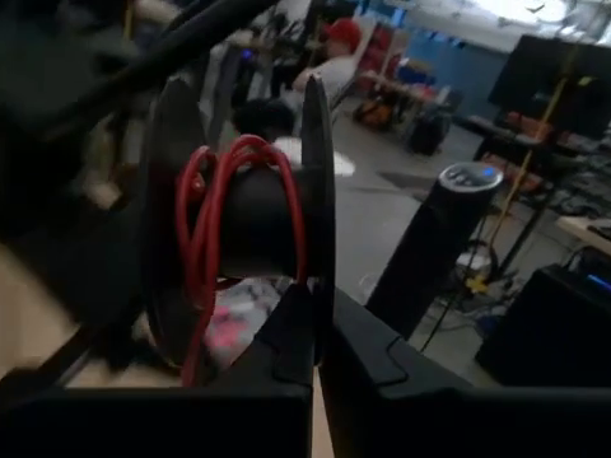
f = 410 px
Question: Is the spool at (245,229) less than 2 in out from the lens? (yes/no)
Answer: no

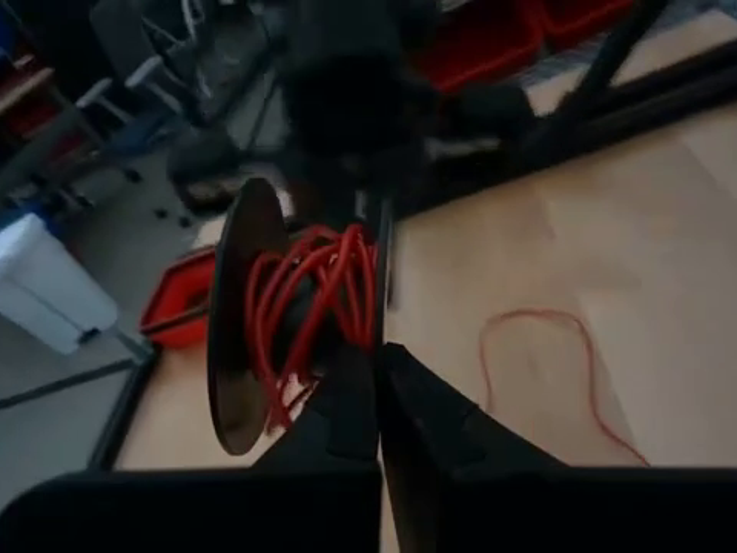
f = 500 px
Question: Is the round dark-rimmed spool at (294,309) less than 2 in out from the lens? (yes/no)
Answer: no

